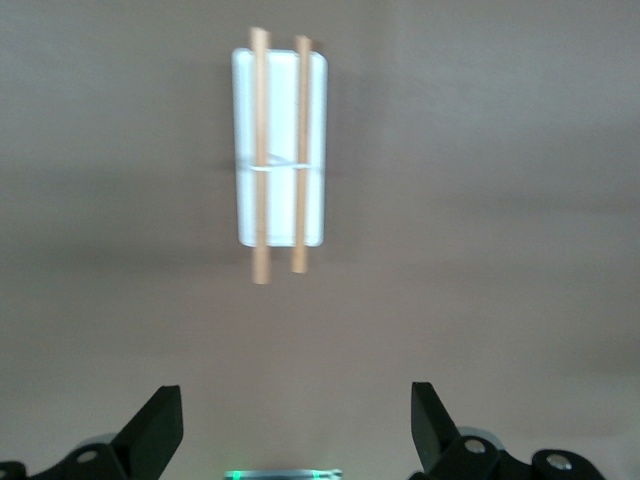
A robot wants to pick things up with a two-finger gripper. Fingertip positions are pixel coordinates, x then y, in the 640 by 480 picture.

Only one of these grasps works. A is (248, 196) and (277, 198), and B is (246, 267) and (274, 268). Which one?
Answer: A

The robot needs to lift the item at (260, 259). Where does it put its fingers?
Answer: [[232, 185], [292, 190]]

